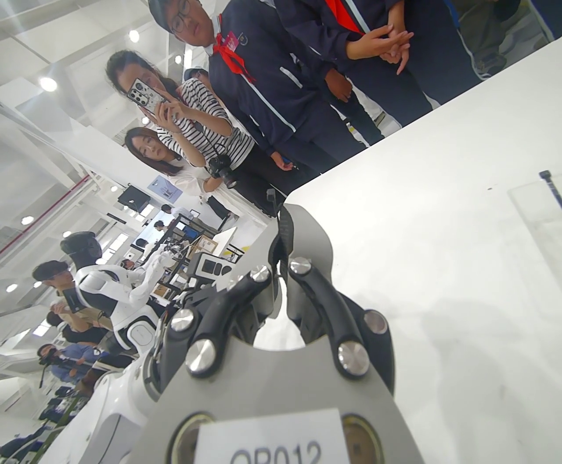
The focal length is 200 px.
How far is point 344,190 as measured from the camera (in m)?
0.432

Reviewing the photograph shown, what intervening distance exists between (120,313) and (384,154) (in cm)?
167.2

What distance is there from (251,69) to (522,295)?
0.950 metres

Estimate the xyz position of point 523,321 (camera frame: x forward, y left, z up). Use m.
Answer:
(0.137, -0.160, -0.073)

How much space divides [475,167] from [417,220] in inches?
3.39

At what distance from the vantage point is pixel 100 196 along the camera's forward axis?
12.037ft

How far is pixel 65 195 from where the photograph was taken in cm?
346.5

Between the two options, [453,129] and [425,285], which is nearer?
[425,285]

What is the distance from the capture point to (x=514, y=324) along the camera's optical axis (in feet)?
0.458

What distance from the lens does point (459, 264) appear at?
18.7 centimetres

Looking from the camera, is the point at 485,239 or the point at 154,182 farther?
the point at 154,182

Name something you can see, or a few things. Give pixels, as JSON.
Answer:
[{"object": "clear plate", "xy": [533, 219]}, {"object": "black zip tie", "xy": [271, 197]}]

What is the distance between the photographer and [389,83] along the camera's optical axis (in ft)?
2.330

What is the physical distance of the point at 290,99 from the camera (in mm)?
802

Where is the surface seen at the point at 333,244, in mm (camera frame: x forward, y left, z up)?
(354, -69, -48)

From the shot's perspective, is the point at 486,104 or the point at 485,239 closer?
the point at 485,239

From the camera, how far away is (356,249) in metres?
0.304

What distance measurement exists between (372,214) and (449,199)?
10.7 centimetres
